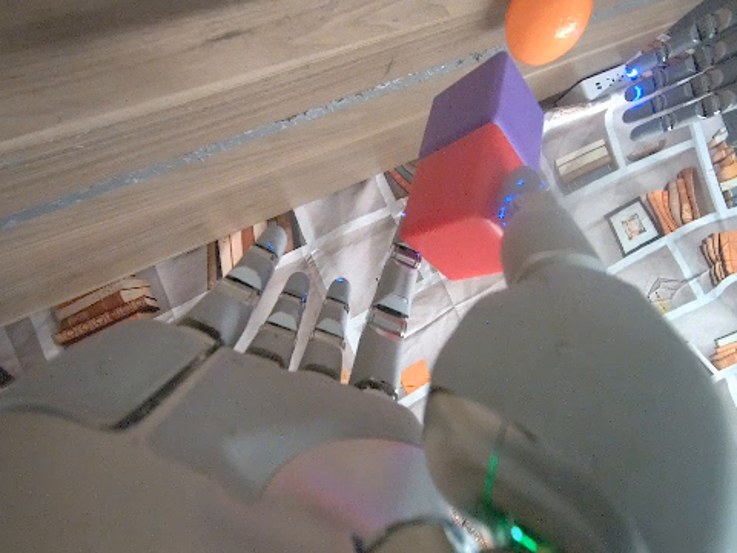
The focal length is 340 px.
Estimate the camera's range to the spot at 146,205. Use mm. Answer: 375 millimetres
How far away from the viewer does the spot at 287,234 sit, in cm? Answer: 60.9 centimetres
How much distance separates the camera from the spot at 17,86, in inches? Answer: 7.9 inches
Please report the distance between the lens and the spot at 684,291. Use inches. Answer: 29.0 inches
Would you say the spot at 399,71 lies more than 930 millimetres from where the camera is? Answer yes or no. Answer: no
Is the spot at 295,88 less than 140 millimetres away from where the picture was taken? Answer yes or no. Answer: no
